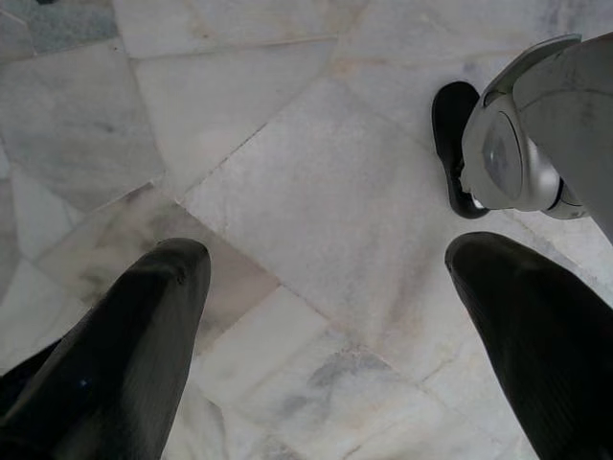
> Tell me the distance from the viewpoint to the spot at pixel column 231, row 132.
~63.0 cm
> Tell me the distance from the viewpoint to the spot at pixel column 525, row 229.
~59.4 cm
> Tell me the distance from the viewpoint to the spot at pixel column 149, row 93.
~64.0 cm
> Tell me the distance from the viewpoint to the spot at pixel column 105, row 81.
~64.9 cm
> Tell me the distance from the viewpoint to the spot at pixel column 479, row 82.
~55.3 cm
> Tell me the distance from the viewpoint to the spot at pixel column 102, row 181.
~69.7 cm
